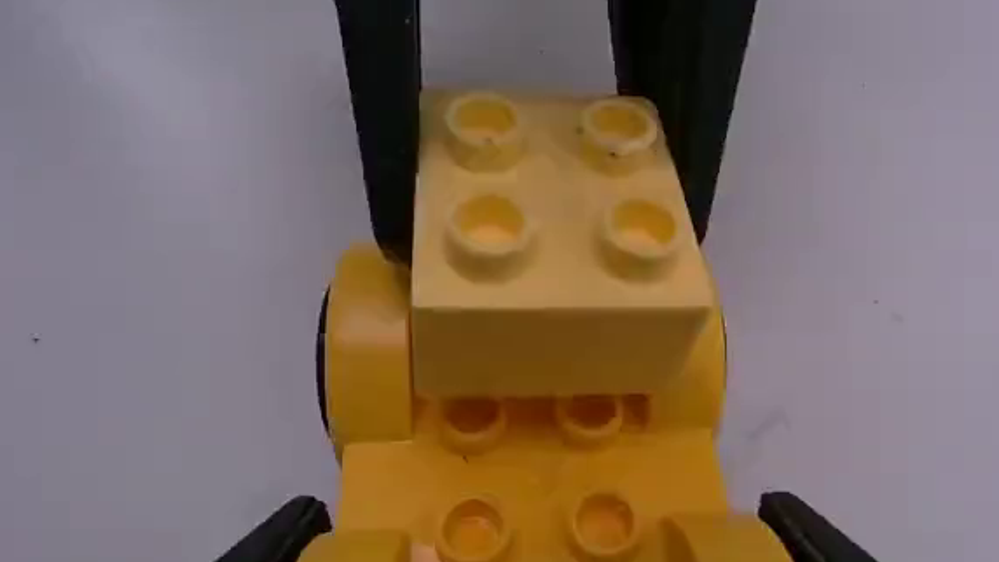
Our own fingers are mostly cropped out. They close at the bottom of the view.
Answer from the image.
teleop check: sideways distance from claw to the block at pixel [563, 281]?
Right: 0.001 m.

